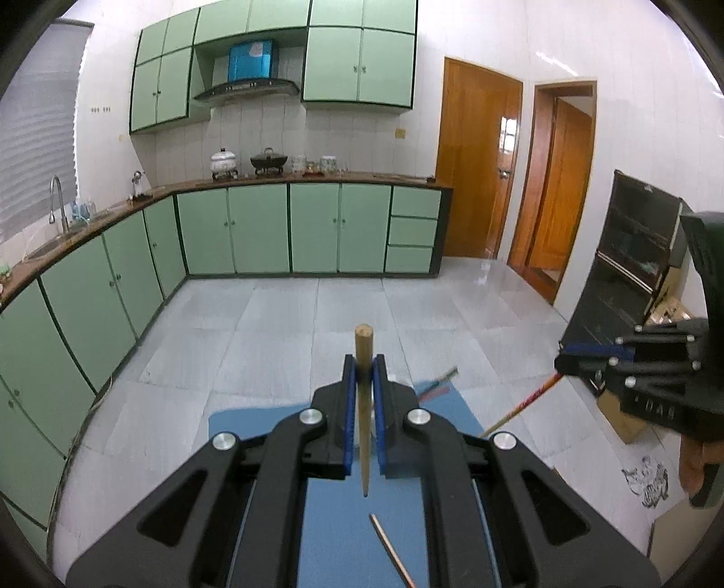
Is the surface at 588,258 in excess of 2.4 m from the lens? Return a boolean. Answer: False
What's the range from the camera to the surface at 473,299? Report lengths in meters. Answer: ~2.059 m
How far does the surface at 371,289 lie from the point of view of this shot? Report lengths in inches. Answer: ~82.4 in
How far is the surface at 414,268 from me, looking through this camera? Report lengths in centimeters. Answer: ~222.1 cm
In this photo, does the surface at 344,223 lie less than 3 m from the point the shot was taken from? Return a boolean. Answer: True
